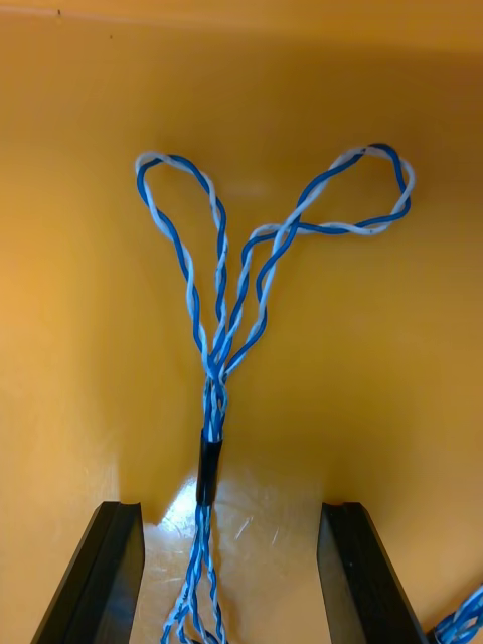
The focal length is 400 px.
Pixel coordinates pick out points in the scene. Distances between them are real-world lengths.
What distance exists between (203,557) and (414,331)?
8.2 cm

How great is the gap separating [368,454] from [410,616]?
0.110ft

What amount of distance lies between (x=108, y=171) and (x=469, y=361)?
90 mm

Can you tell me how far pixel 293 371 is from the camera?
93mm

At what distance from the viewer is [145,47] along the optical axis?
0.081 meters

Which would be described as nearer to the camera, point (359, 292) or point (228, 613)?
point (359, 292)

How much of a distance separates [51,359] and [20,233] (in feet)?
0.103

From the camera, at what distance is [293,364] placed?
3.65 inches

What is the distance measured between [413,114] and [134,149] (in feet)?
0.188

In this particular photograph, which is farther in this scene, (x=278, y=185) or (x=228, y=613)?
(x=228, y=613)

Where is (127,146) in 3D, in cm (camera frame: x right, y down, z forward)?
(-2.3, -3.8, 8.6)

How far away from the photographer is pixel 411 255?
0.273 ft

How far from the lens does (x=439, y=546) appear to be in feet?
0.326

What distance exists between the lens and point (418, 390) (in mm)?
90

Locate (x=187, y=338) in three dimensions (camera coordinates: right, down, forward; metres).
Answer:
(-0.011, 0.004, 0.094)

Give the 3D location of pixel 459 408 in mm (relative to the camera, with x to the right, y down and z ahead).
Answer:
(52, 20, 90)

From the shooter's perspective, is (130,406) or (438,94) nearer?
(438,94)

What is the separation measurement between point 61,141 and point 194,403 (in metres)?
0.067

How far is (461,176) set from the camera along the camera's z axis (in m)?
0.078

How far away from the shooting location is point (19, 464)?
0.359ft

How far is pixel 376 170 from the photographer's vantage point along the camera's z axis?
80 millimetres
